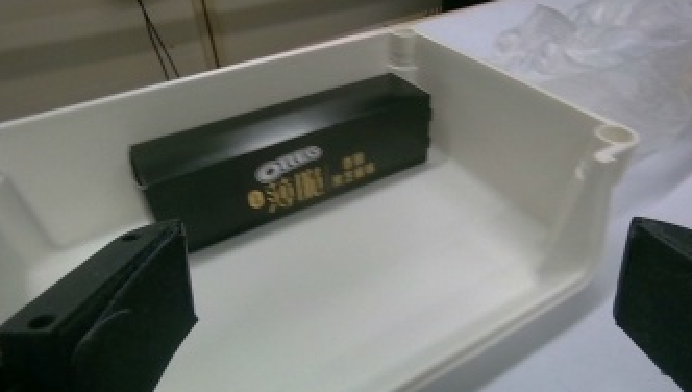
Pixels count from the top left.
* **camera-nearest of the spot at (x=484, y=288) and the spot at (x=665, y=105):** spot at (x=484, y=288)
* **the spot at (x=34, y=30)–the spot at (x=244, y=74) distance (centimetres):** 122.4
* **less depth (the spot at (x=374, y=201) vs the spot at (x=34, y=30)):** spot at (x=374, y=201)
* **the spot at (x=303, y=53) depth value (centimetres):** 30.3
* **the spot at (x=492, y=215) z distance from camera (centimetres):** 28.5
* **the spot at (x=244, y=74) depth value (centimetres):** 29.1
